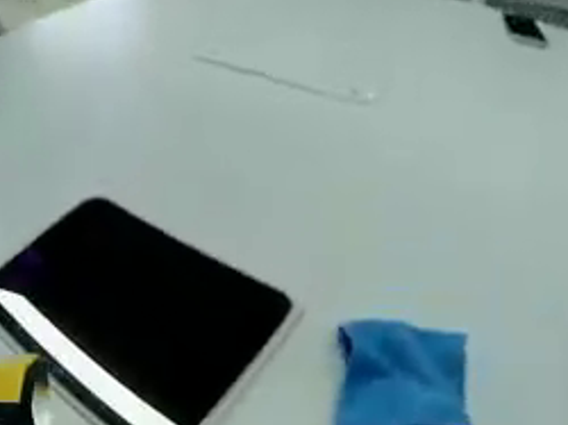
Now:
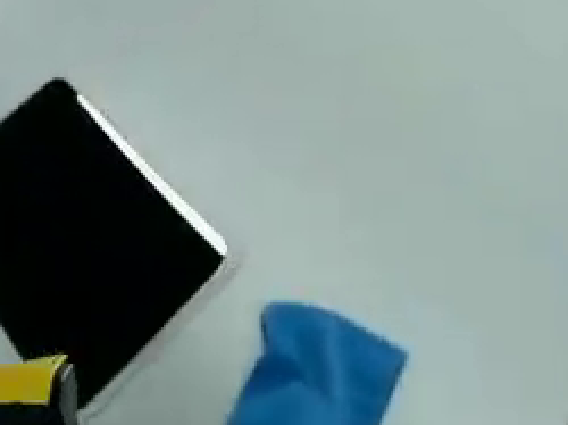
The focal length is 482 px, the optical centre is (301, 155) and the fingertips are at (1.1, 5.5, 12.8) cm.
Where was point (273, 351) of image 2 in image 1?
[360, 356]
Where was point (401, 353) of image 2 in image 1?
[461, 335]
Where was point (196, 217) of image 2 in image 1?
[257, 278]
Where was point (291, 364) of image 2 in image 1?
[378, 365]
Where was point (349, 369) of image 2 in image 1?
[429, 354]
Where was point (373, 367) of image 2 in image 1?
[446, 349]
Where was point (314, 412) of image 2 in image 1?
[414, 389]
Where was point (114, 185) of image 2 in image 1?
[175, 265]
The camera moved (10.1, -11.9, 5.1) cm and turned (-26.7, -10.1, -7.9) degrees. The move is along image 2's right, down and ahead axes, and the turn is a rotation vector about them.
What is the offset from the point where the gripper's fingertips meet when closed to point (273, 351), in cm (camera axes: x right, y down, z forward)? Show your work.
Same point in image 1: (360, 356)
Lens distortion: noticeable, but triangulation still works here
Without the rotation = (360, 356) rotated by (26.7, 10.1, 7.9) degrees = (430, 135)
Parallax in y = 135 - 351 = -216 px
Pixels from centre = 135 - 155 = -20 px
Depth = (focal length · move down - pixels from centre · move ahead) / parallax = (482 · (-11.9) - (-20) · 5.1) / (-216) = (-5735.8 - (-102)) / (-216) = -5633.8 / (-216) = 26.1 cm
Right of the camera ≈ -1.6 cm
Down from the camera ≈ 11.3 cm
Offset = (right, down, depth) - fingertips = (-1.6, 11.3, 26.1) - (1.1, 5.5, 12.8) = (-2.7, 5.8, 13.3) cm
Between the fingers? no
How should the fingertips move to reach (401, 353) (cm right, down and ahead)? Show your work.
Same point in image 1: (461, 335)
Lens distortion: noticeable, but triangulation still works here
Without the rotation = (461, 335) rotated by (26.7, 10.1, 7.9) degrees = (536, 133)
Parallax in y = 133 - 353 = -220 px
Pixels from centre = 133 - 155 = -22 px
Depth = (focal length · move down - pixels from centre · move ahead) / parallax = (482 · (-11.9) - (-22) · 5.1) / (-220) = (-5735.8 - (-112.2)) / (-220) = -5623.6 / (-220) = 25.6 cm
Right of the camera ≈ 5.7 cm
Down from the camera ≈ 11.3 cm
Offset = (right, down, depth) - fingertips = (5.7, 11.3, 25.6) - (1.1, 5.5, 12.8) = (4.6, 5.8, 12.8) cm
Between the fingers? no
